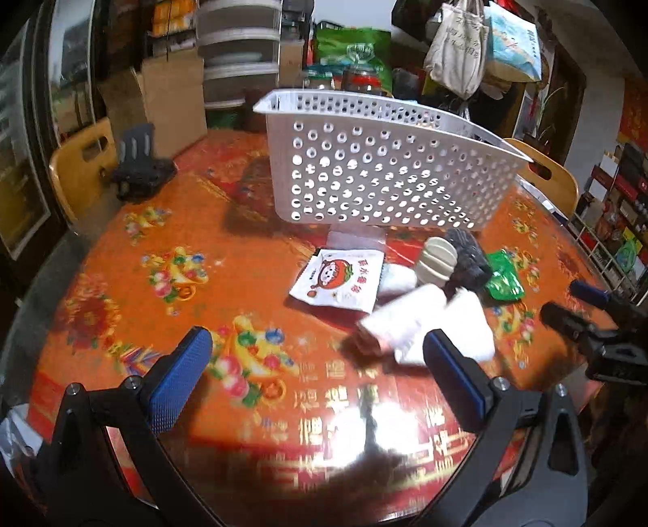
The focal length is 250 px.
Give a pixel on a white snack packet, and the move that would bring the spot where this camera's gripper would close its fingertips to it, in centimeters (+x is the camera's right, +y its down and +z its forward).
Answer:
[338,280], offset (1.5, -1.8, 4.7)

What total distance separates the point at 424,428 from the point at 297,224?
0.677 ft

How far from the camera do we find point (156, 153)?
339 mm

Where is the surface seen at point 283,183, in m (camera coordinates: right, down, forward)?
(-0.029, -0.062, 0.204)

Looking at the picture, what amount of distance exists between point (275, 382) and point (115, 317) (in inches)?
5.43

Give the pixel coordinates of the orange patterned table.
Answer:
[162, 251]

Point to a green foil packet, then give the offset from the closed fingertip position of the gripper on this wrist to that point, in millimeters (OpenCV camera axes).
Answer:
(502, 280), offset (180, -12, 63)

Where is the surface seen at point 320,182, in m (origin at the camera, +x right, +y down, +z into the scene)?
(0.002, -0.061, 0.197)

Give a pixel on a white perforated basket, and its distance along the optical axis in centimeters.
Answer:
(381,170), 18.8 centimeters

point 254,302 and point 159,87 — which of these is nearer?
point 254,302

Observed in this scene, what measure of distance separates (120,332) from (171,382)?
120mm

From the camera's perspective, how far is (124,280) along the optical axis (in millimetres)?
172

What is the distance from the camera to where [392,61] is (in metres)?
0.939

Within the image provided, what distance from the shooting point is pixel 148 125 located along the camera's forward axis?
9.93 inches

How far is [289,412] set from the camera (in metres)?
0.118

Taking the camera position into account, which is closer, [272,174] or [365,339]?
[365,339]

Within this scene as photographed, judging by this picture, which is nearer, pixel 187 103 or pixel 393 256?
pixel 393 256

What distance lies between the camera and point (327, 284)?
17.7cm

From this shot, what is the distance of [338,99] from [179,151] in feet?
1.057

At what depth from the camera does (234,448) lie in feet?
0.323

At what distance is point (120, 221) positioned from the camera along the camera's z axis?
9.28 inches
